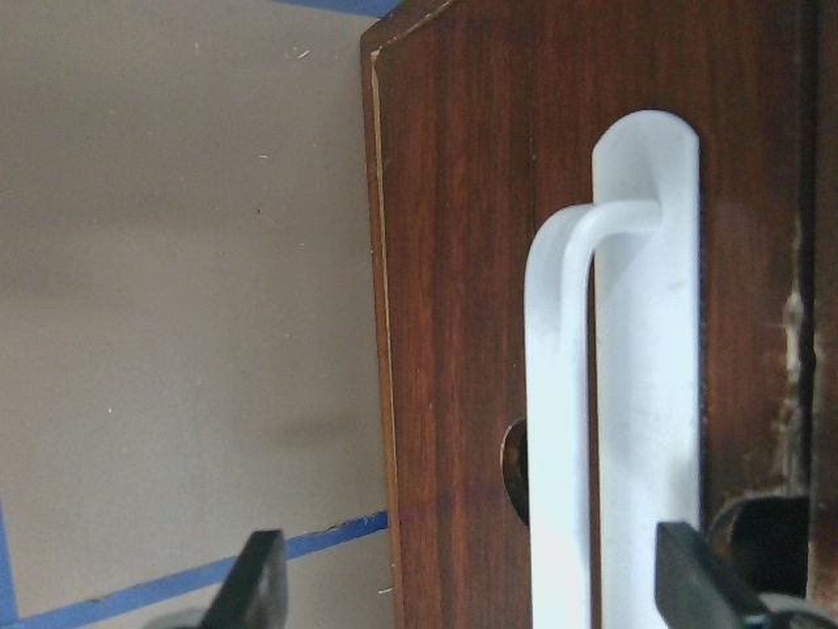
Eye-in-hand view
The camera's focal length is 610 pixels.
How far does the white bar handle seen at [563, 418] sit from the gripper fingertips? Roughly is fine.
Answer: Roughly 2 inches
